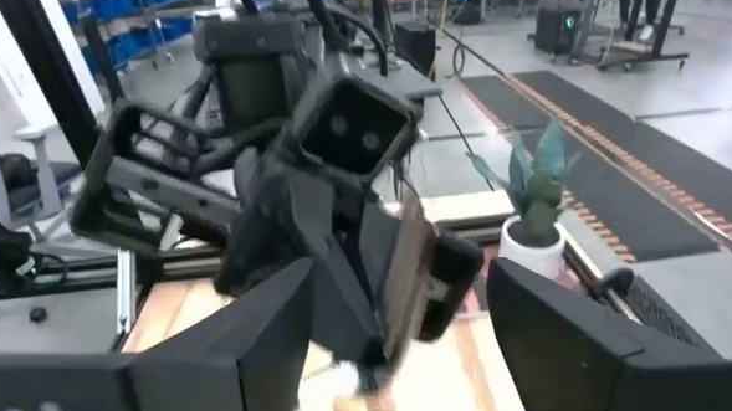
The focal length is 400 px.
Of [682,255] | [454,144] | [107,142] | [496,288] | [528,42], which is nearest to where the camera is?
[496,288]

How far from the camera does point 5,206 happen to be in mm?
1505

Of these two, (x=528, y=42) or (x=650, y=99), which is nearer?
(x=650, y=99)

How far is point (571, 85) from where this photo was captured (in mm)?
3948

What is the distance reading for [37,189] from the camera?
170.3 cm

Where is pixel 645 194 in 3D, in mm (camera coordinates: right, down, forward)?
(1612, -65, 2317)

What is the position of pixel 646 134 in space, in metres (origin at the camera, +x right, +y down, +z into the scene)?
(2.057, -0.520, 2.946)

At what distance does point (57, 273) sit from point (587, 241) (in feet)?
6.896

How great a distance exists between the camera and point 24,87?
339.5cm

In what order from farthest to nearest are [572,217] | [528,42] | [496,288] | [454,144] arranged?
[528,42] > [454,144] > [572,217] > [496,288]

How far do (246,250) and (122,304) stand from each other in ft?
1.997

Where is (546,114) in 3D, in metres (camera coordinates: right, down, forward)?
(1.513, -0.762, 3.394)

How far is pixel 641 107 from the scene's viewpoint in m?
3.355

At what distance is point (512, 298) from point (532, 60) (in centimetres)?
528.5

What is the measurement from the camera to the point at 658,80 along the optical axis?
12.668 ft

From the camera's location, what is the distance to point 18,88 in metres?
3.368

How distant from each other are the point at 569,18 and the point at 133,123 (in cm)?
550.5

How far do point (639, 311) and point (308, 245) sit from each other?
626 mm

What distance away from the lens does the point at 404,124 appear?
0.627ft

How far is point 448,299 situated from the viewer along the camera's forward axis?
8.37 inches

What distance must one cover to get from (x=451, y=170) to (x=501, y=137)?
0.694 metres

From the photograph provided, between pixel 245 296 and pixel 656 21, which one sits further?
pixel 656 21

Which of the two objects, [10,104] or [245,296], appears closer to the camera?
[245,296]
